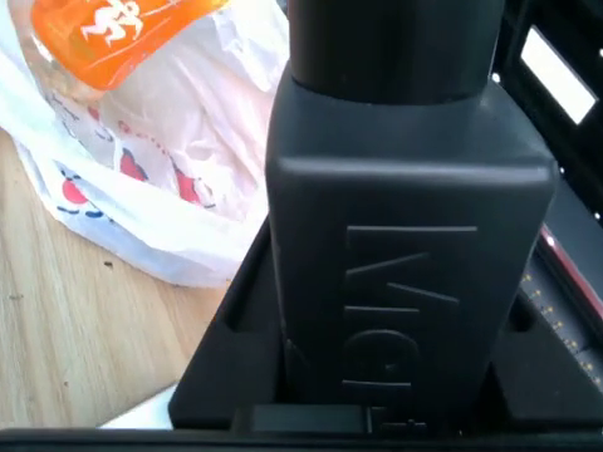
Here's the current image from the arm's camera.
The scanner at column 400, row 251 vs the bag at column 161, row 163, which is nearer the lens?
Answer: The scanner
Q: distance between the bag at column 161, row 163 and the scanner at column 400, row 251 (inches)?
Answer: 14 inches
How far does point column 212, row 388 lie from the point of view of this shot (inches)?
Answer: 3 inches
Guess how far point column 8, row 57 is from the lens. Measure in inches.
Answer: 9 inches
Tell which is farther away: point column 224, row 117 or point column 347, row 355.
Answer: Point column 224, row 117
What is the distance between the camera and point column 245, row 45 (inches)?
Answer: 16 inches
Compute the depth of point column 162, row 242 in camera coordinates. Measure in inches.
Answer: 10 inches
